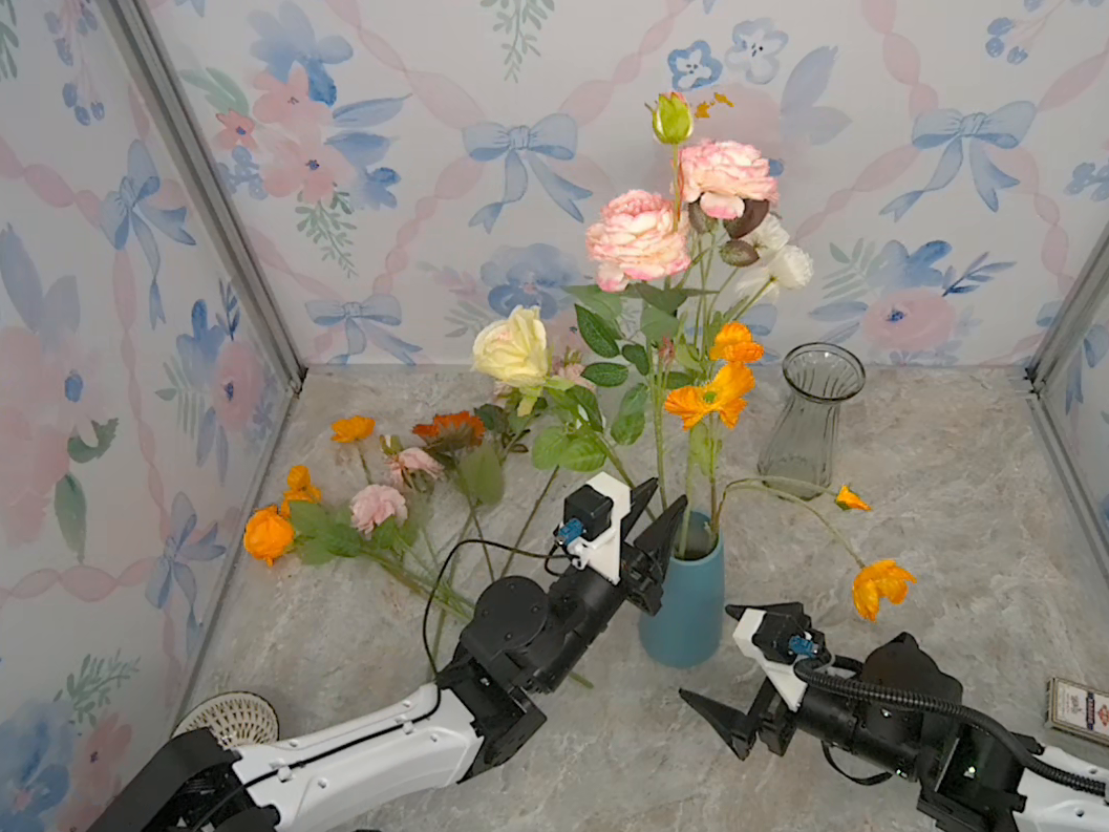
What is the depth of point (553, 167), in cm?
100.9
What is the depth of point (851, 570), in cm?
101.8
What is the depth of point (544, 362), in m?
0.641
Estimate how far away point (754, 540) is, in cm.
104.3
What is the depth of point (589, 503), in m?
0.601
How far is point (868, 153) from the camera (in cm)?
99.6
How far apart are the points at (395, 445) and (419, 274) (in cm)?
25.4
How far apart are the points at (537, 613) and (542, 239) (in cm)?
66.9
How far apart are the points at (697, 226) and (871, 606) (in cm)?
29.9
